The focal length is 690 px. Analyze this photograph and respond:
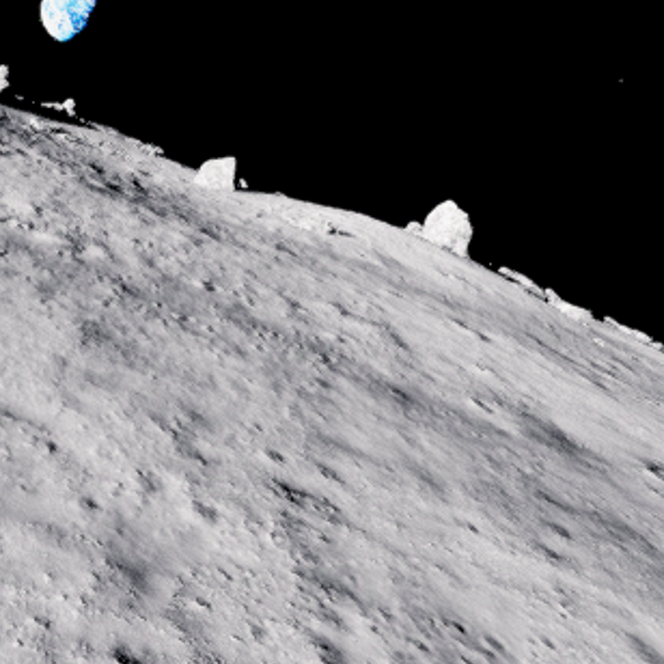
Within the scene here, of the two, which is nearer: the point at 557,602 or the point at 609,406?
the point at 557,602

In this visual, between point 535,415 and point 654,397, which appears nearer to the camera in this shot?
point 535,415

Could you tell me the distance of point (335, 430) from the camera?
13.2 m

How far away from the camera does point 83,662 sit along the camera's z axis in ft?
21.0

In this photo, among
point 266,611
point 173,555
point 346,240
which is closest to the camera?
point 266,611

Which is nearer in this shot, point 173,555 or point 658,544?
point 173,555

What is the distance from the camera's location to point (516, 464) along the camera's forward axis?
14.1 metres

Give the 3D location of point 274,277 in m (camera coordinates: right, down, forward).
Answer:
(-1.88, -1.99, 24.46)

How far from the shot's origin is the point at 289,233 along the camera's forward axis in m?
35.1

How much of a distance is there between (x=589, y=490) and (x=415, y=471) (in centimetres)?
414

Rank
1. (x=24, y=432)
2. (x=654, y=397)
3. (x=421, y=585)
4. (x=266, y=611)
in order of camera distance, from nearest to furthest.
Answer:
(x=266, y=611) → (x=421, y=585) → (x=24, y=432) → (x=654, y=397)

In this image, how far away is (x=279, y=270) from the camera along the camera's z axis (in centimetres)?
2591

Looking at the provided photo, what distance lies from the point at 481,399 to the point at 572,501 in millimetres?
5015

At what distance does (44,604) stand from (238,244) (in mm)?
22461

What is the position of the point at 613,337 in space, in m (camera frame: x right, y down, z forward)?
(18.42, 0.31, 43.38)

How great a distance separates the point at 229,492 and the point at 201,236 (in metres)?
18.9

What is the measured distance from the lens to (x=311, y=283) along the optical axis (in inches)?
1001

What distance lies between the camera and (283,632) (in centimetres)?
752

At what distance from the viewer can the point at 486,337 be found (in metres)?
26.2

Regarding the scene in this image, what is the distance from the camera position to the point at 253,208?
1614 inches

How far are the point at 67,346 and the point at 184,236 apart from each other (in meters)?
13.6

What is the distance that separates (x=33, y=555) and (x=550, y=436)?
485 inches

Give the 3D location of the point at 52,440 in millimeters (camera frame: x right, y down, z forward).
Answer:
(-3715, 1439, 9869)
